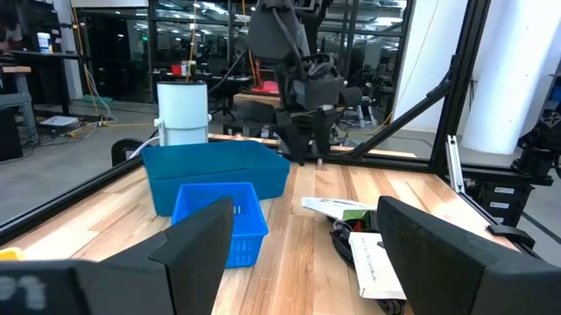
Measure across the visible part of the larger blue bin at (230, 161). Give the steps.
Real span: about 24.3 cm
Edge pixels: (149, 182), (288, 172)
Apparent span = sqrt((288 - 149)^2 + (182 - 172)^2) = 139 px
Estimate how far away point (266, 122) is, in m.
0.394
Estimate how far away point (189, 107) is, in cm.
60.2
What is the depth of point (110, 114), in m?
4.333
